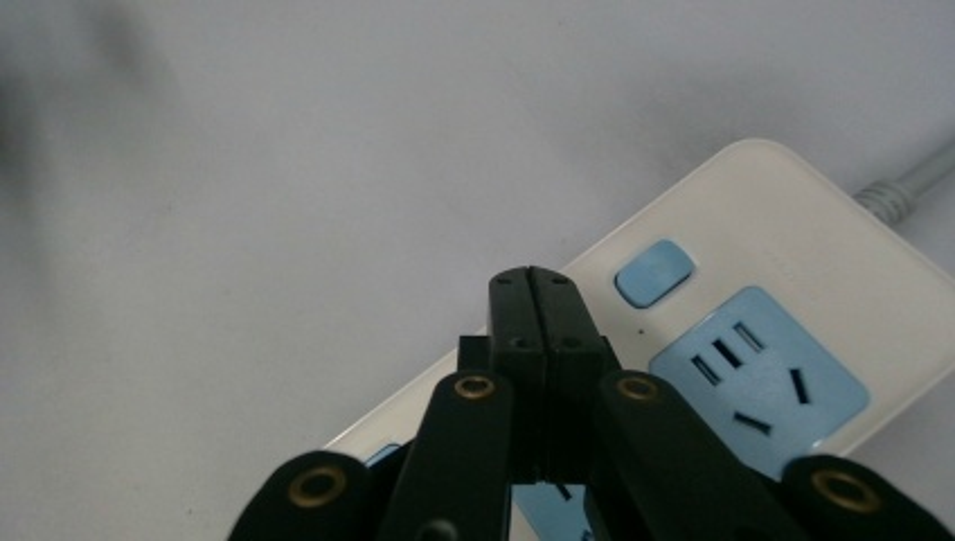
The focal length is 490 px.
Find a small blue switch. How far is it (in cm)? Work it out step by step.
Pixel: (652, 271)
Edge pixels: (622, 297), (683, 251)
Size in the image = √((683 − 622)² + (297 − 251)²) = 76 px
Actual size ≈ 1.9 cm
Depth = focal length × actual size ÷ size in the image = 490 × 1.9 ÷ 76 = 12.2 cm
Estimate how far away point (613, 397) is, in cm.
6.7
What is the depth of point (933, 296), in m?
0.109
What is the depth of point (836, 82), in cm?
16.1
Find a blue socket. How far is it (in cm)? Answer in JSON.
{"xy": [762, 377], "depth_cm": 11.0}
